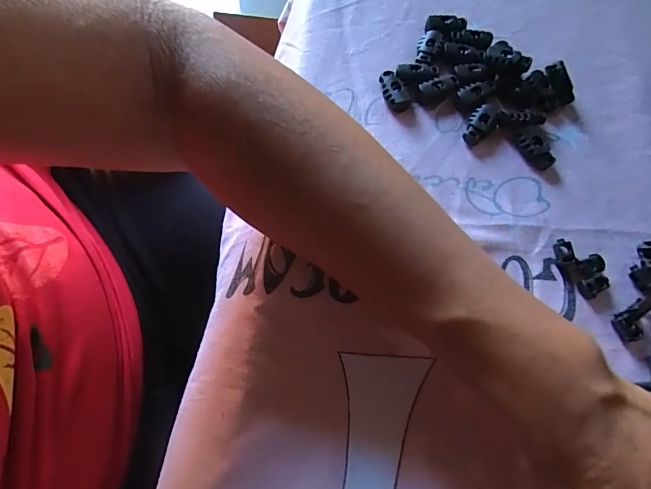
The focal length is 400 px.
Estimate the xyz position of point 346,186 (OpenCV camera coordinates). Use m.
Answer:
(0.008, -0.022, 0.155)

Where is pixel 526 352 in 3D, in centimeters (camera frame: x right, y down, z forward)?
(7.5, 4.0, 14.8)

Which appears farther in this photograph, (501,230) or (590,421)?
(501,230)

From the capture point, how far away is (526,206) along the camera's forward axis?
0.241 m

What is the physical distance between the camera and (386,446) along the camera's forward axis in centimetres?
19.0

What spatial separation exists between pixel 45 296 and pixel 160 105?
12.2cm

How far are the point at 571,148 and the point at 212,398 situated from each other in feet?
0.871

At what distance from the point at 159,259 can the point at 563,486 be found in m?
0.261

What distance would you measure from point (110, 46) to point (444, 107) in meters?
0.200

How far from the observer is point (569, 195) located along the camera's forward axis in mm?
246

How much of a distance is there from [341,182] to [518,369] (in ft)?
0.315

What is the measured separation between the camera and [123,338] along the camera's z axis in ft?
0.797

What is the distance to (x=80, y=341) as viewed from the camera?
211mm

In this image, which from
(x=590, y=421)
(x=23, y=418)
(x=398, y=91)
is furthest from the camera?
(x=398, y=91)

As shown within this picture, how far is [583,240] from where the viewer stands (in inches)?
9.25

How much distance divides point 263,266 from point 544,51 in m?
0.256

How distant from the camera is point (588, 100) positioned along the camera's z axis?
27.1 cm

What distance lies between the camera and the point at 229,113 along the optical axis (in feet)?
0.504

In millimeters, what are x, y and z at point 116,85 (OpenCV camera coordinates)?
(-77, -58, 146)

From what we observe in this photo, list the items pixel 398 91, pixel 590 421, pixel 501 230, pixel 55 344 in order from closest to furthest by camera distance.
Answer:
pixel 590 421, pixel 55 344, pixel 501 230, pixel 398 91

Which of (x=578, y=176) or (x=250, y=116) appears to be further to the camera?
(x=578, y=176)

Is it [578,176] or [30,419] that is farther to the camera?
[578,176]

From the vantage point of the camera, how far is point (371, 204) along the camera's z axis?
15.5cm
